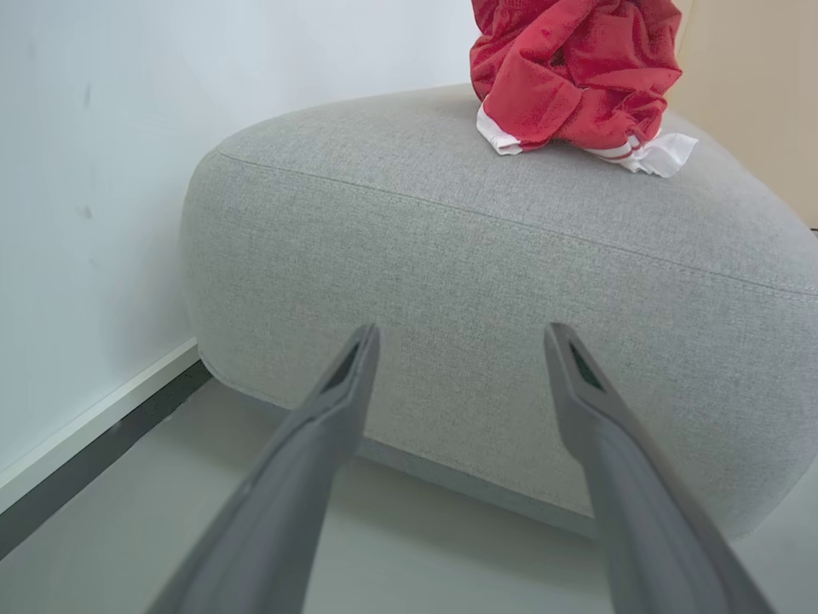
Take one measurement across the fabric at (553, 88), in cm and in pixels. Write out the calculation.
Physical size ~ 14.9 cm
Edge pixels: (475, 88), (668, 88)
Apparent size = 668 - 475 = 193 px
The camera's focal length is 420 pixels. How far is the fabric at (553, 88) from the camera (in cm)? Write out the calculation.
Depth = focal length * physical size / apparent size = 420 * 14.9 / 193 = 32.4 cm
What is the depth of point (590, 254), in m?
0.259
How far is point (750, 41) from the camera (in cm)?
98.5
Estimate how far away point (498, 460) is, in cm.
30.7
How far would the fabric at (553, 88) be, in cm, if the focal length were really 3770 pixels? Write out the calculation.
Depth = focal length * physical size / apparent size = 3770 * 14.9 / 193 = 291.1 cm
